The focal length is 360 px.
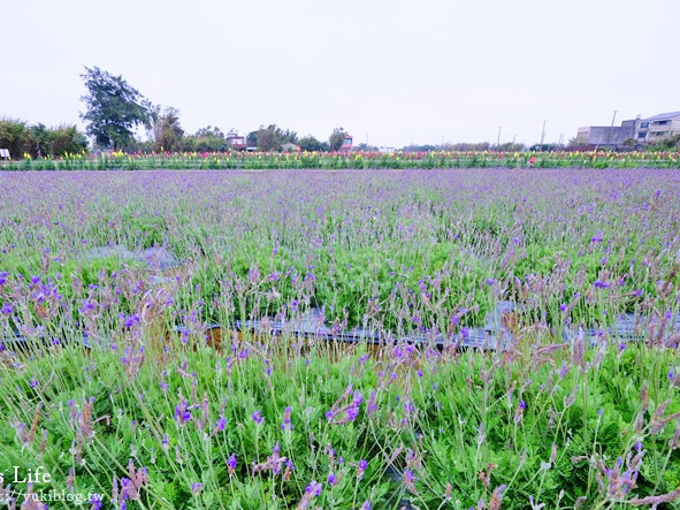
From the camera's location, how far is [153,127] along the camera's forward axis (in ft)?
117

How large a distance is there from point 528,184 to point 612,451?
23.7ft

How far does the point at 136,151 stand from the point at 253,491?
1477 inches

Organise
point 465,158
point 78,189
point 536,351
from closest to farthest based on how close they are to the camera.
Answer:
point 536,351 < point 78,189 < point 465,158

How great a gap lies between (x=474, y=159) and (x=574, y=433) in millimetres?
18225

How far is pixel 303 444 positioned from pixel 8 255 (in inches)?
136

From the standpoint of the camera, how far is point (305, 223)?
415 centimetres

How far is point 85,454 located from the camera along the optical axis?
1.34 metres

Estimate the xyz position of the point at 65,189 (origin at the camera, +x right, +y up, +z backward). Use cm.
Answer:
(-561, 134, -713)

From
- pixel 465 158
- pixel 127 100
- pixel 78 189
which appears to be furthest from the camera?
pixel 127 100

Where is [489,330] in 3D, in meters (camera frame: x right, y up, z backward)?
(1.06, -0.54, -2.62)

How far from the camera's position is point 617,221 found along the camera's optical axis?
4381 mm

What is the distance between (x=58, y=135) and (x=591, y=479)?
3672 centimetres

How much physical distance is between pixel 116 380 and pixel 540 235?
406 cm

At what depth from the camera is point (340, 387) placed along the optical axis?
167cm

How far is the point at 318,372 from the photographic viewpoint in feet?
5.89

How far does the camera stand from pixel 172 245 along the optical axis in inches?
162

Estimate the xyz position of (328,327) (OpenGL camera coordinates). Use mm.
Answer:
(-93, -554, -2760)

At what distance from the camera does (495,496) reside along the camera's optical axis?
2.43ft

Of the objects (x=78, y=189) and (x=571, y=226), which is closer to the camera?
(x=571, y=226)

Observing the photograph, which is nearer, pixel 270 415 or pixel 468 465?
pixel 468 465

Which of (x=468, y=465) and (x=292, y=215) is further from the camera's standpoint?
(x=292, y=215)

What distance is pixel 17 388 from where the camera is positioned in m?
1.47
